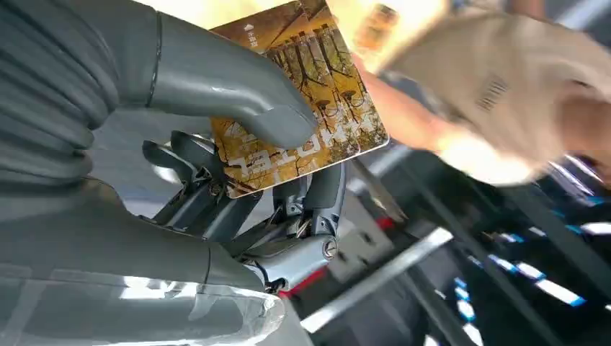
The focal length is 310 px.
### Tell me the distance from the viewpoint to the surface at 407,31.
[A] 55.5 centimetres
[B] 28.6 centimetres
A

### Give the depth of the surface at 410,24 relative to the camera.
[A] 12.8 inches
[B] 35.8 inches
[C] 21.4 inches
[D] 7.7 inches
C

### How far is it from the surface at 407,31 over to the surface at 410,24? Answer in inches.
0.6 inches

